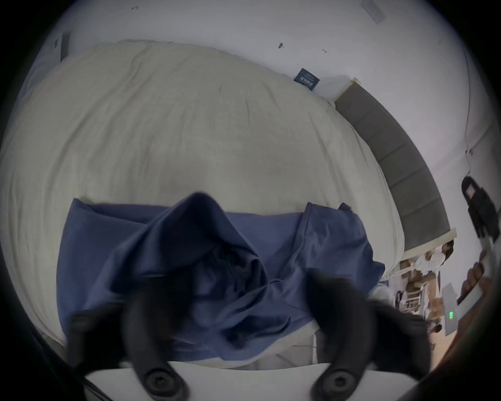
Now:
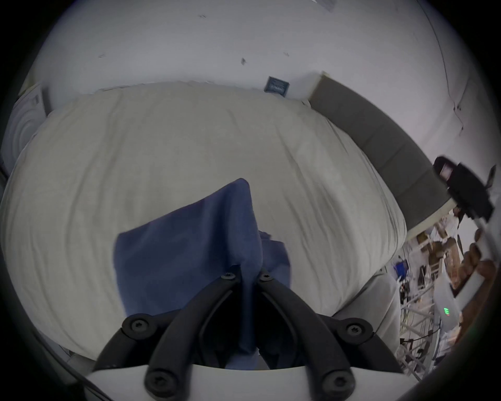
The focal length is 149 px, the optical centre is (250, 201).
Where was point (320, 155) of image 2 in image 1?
[346, 156]
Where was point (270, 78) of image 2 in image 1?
[302, 70]
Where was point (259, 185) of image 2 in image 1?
[299, 168]
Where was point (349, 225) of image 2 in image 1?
[365, 230]
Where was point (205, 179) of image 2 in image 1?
[246, 145]
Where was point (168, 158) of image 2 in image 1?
[204, 111]
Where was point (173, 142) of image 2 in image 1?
[211, 96]
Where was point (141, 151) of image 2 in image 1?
[171, 95]
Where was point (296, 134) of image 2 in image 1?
[327, 129]
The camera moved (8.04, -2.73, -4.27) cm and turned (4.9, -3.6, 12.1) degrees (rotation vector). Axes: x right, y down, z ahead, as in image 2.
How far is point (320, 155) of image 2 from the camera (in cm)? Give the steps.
Match in image 1: (346, 156)
Lens distortion: too large to triangulate
Depth ≈ 47.8 cm
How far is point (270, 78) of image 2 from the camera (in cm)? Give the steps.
Match in image 1: (302, 70)
Lens distortion: too large to triangulate
Depth ≈ 83.5 cm
